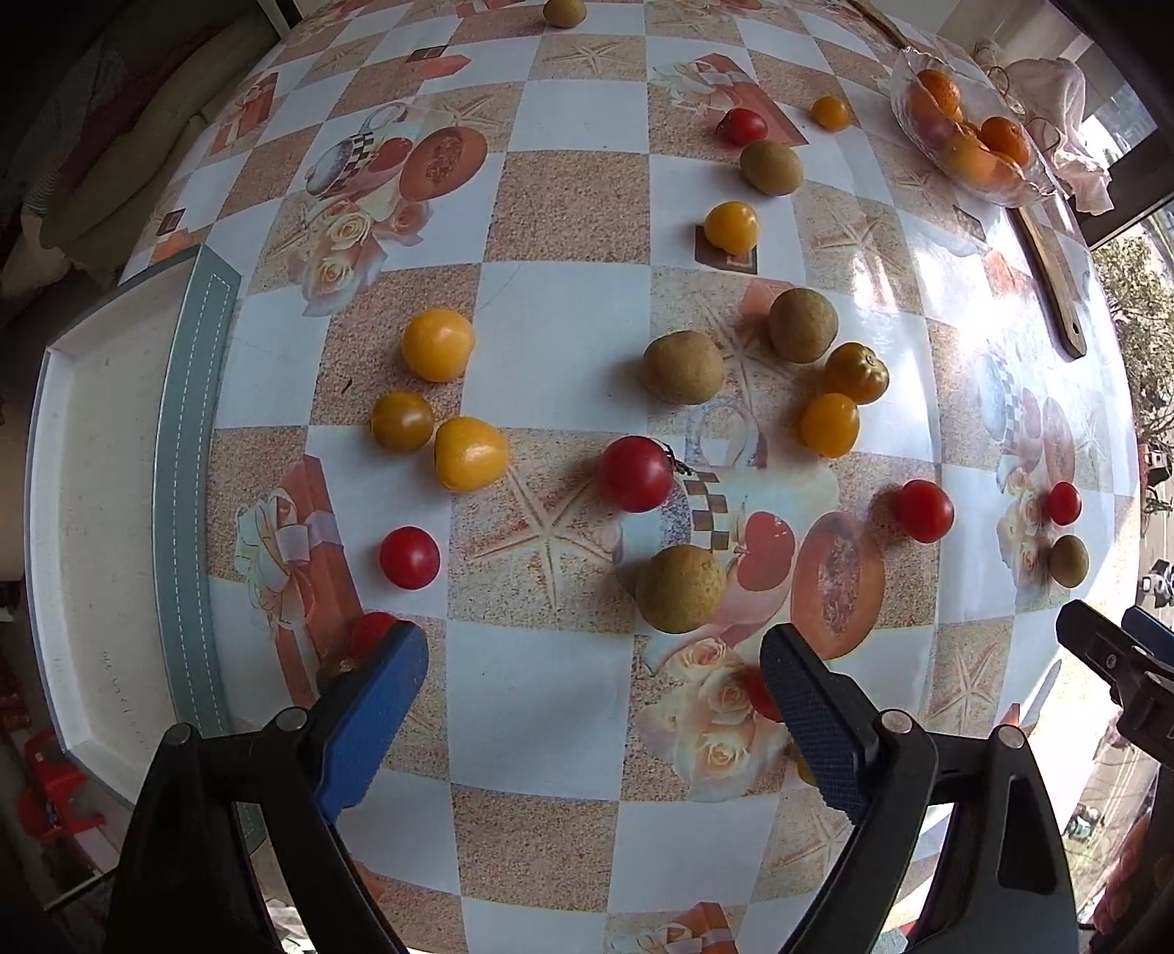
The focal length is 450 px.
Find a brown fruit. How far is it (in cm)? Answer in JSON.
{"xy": [805, 323], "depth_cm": 13.0}
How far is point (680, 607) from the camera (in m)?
0.123
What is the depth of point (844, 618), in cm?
14.4
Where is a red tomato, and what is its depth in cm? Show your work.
Pixel: (633, 465)
Edges: (597, 474), (672, 474)
Apparent size = 672 − 597 = 75 px
True size ≈ 2.2 cm
Distance = focal length × true size ÷ apparent size = 450 × 2.2 ÷ 75 = 13.2 cm
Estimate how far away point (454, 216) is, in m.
0.156
